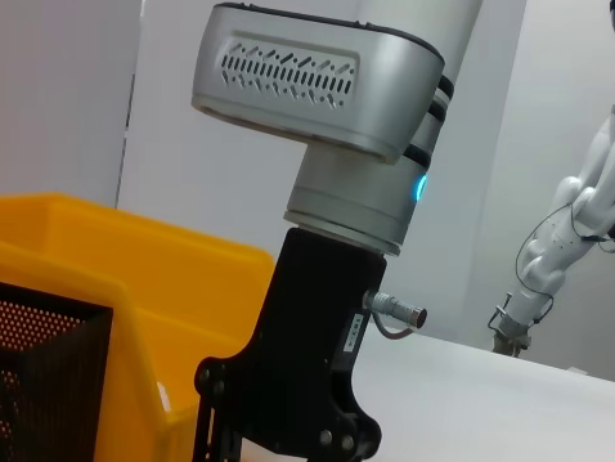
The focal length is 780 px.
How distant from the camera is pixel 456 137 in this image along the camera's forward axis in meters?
0.808

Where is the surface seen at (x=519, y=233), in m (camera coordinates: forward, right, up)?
(2.505, 0.676, -0.008)

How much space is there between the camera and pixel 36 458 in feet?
1.065

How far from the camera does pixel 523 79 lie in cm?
243.4

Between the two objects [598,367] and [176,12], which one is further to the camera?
[598,367]

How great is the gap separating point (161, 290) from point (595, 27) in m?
2.190

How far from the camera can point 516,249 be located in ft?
8.241

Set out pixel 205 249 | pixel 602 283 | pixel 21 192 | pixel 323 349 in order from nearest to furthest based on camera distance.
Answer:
pixel 323 349, pixel 205 249, pixel 21 192, pixel 602 283

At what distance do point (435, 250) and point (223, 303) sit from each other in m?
0.382

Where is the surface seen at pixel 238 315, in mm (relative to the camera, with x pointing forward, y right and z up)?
(494, -43, -53)

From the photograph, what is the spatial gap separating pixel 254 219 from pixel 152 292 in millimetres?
341

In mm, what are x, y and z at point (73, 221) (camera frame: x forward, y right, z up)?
(547, -162, 6)

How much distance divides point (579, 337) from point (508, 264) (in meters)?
0.317

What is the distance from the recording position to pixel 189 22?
0.833 metres

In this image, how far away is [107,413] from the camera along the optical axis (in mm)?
379

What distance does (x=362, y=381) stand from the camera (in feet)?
2.088

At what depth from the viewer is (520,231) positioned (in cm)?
250.3

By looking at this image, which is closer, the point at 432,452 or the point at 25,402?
the point at 25,402

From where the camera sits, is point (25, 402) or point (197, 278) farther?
point (197, 278)

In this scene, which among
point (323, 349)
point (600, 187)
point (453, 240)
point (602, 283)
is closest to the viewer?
point (323, 349)

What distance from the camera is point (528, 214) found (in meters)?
2.492

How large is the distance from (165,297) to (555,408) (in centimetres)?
34.3

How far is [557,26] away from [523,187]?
1.653 ft
